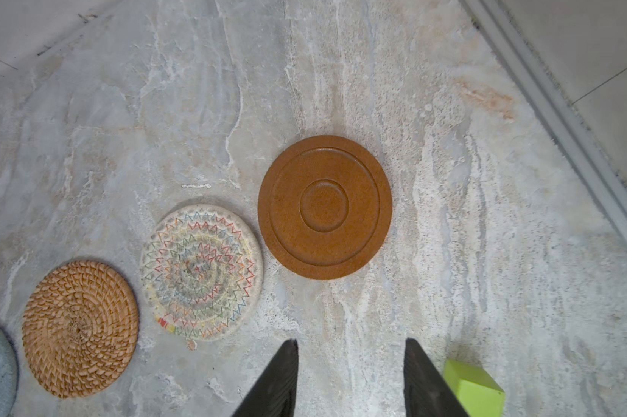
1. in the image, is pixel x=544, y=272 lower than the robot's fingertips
No.
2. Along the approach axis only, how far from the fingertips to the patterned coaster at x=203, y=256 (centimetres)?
11.1 centimetres.
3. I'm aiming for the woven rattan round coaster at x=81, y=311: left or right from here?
Left.
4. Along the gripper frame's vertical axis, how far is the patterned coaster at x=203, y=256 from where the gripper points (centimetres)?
4.4 centimetres down.
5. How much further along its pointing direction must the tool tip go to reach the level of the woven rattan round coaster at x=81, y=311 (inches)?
3.7 inches.
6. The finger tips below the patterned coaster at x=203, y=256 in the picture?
Yes.
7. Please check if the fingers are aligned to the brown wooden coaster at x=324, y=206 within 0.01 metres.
No.
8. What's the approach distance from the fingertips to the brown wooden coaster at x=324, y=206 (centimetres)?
12.7 centimetres.
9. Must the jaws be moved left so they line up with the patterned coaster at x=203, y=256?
Yes.
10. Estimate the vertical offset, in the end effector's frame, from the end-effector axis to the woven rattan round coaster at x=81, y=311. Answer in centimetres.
8.7 centimetres down.
